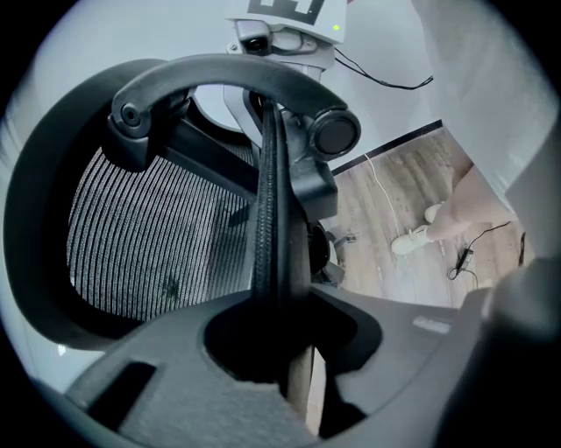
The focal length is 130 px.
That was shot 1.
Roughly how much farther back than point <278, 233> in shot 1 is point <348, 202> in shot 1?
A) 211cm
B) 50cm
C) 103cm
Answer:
C) 103cm
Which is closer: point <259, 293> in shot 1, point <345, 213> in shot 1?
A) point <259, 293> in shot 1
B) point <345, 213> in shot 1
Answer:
A) point <259, 293> in shot 1
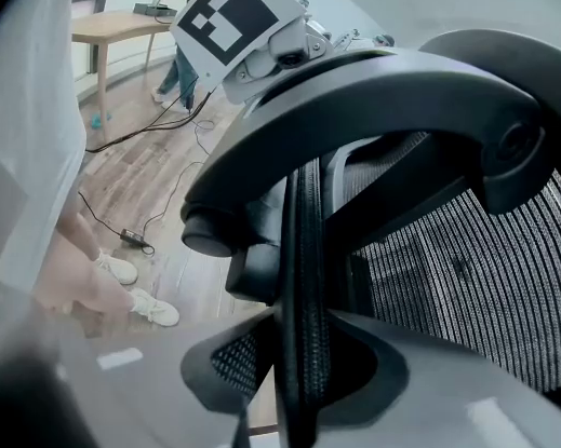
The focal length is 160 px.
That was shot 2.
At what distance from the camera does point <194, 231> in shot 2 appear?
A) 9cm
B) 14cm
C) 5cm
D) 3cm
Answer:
A) 9cm
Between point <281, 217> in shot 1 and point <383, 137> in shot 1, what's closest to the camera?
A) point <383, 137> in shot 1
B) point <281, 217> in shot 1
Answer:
B) point <281, 217> in shot 1
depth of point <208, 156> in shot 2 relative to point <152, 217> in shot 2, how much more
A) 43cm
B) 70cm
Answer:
A) 43cm
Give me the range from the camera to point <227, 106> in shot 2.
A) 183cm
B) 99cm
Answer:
A) 183cm
